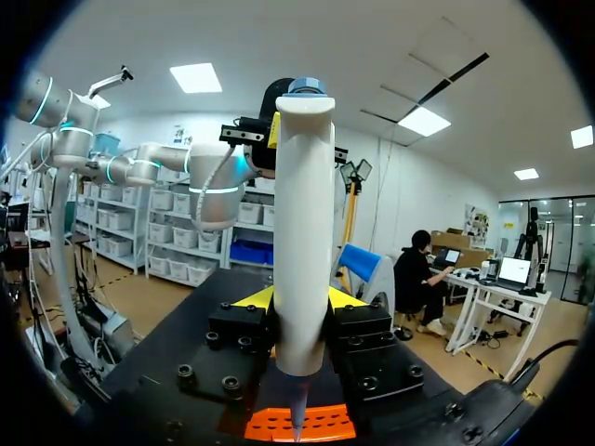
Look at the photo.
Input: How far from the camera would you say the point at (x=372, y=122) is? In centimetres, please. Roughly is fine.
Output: ~253 centimetres.
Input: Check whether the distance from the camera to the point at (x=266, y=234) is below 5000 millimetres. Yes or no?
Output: Yes.
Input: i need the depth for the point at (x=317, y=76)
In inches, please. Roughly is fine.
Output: ~69 inches.
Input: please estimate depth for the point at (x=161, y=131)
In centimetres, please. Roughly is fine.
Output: ~249 centimetres.
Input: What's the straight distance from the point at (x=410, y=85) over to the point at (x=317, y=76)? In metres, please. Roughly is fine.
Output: ~1.03 metres.
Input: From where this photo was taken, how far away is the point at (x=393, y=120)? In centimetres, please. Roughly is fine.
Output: ~232 centimetres.
